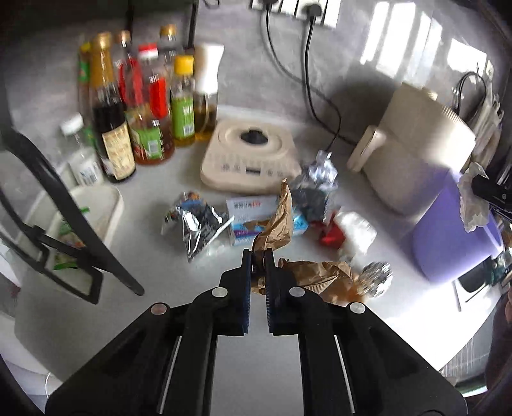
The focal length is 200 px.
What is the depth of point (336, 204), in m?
0.339
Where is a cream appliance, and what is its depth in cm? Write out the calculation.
Position in the image: (249, 156)
Edges: (206, 150), (299, 165)
Apparent size = sqrt((299 - 206)^2 + (165 - 150)^2) = 94 px
Actual size: about 17.0 cm
Distance from the camera = focal length * actual size / apparent size = 200 * 17.0 / 94 = 36.2 cm
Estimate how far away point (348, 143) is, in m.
0.466
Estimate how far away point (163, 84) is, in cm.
23.5
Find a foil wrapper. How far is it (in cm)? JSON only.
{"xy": [376, 277], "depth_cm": 20.9}
